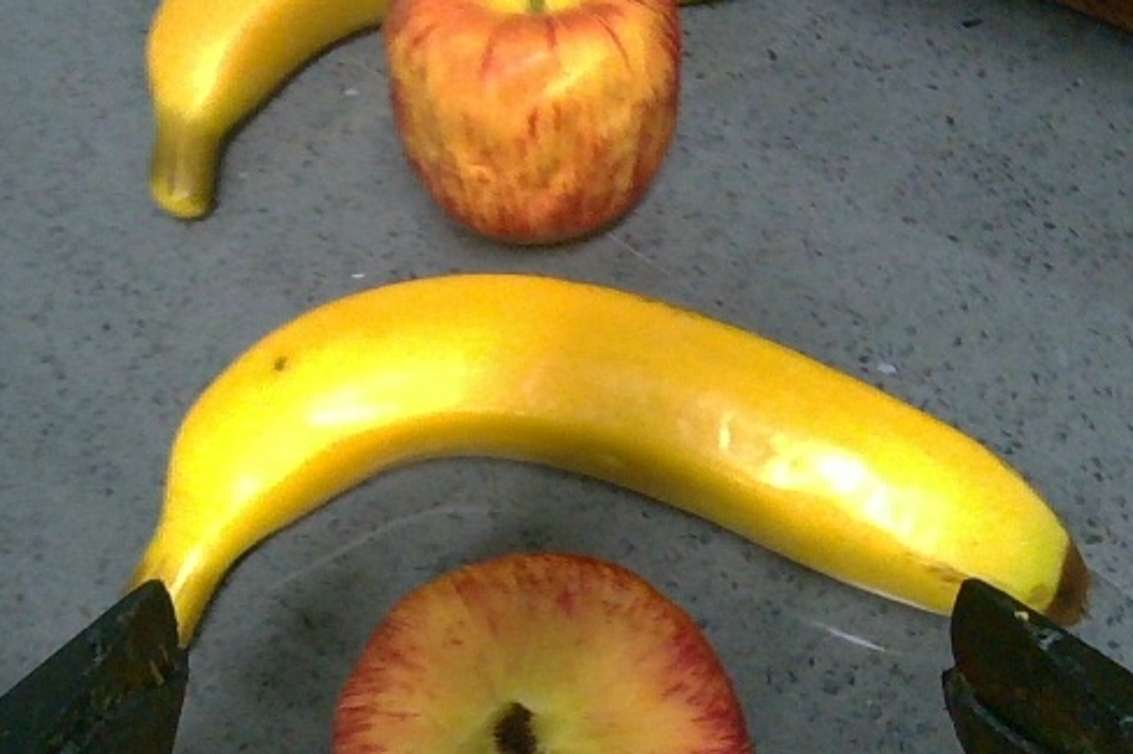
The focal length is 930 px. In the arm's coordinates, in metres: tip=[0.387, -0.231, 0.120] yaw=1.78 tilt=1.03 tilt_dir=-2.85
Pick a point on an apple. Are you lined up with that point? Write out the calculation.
Apple: at (543, 752)
Going straight down, the gripper lands at: (557, 682)
Offset right in the picture ≈ -0.002 m
Offset up in the picture ≈ -0.010 m
Picture right, in the arm's axes = (cos(yaw), sin(yaw)) = (cos(1.78), sin(1.78)) = (-0.208, 0.978)
Picture up, in the arm's axes = (-sin(yaw), cos(yaw)) = (-0.978, -0.208)
Move = offset right × picture right + offset up × picture up = -0.002 × (-0.208, 0.978) + (-0.010) × (-0.978, -0.208) = (0.010, 0.000) m
Goal = tip + move = (0.387, -0.231) + (0.010, 0.000) = (0.397, -0.231) m
Length of the move = √(0.010² + 0.000²) = 0.010 m
Lined up (within 0.02 m)? 0.010 < 0.02, so yes
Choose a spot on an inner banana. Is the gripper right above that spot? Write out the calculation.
Inner banana: at (666, 403)
Going straight down, the gripper lands at: (557, 682)
Offset right in the picture ≈ 0.023 m
Offset up in the picture ≈ 0.057 m
Picture right, in the arm's axes = (cos(yaw), sin(yaw)) = (cos(1.78), sin(1.78)) = (-0.208, 0.978)
Picture up, in the arm's axes = (-sin(yaw), cos(yaw)) = (-0.978, -0.208)
Move = offset right × picture right + offset up × picture up = 0.023 × (-0.208, 0.978) + 0.057 × (-0.978, -0.208) = (-0.061, 0.011) m
Goal = tip + move = (0.387, -0.231) + (-0.061, 0.011) = (0.326, -0.220) m
Length of the move = √((-0.061)² + 0.011²) = 0.062 m
Lined up (within 0.02 m)? 0.062 ≥ 0.02, so no
